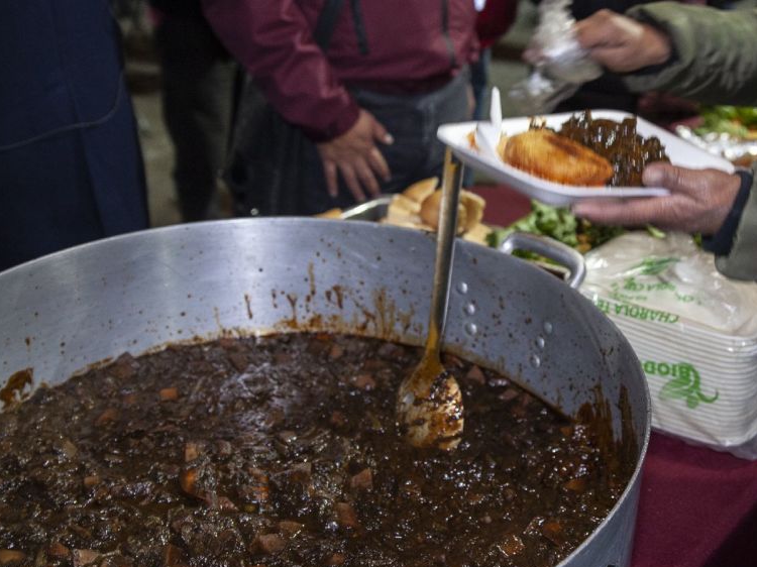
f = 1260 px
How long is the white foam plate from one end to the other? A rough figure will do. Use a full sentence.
The true length of the white foam plate, not its pixel size, is 24 cm.

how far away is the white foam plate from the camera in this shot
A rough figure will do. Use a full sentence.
Looking through the camera, the white foam plate is about 99 cm away.

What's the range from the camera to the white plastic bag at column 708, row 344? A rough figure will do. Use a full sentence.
Seen from the camera, the white plastic bag at column 708, row 344 lies at a depth of 109 cm.

